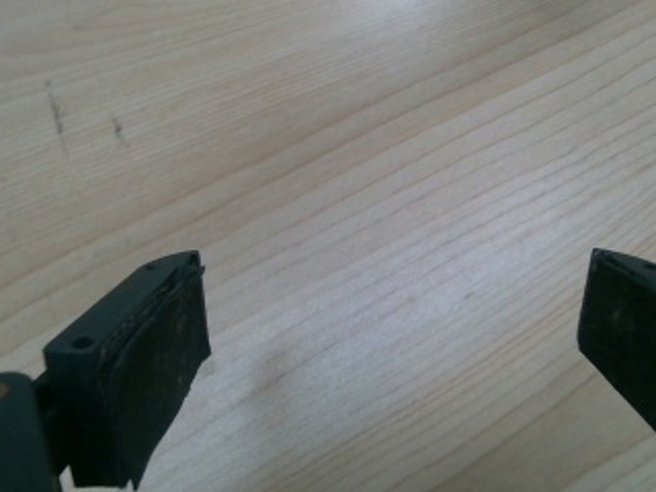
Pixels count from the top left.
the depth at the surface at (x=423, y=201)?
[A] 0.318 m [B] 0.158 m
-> B
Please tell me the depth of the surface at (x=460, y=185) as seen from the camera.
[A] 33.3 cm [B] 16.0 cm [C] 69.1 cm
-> B
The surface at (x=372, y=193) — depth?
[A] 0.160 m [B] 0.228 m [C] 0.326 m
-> A
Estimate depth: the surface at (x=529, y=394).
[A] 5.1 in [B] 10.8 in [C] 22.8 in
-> A
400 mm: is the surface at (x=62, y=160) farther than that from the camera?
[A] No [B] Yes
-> A
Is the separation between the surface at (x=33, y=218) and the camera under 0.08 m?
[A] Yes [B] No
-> B
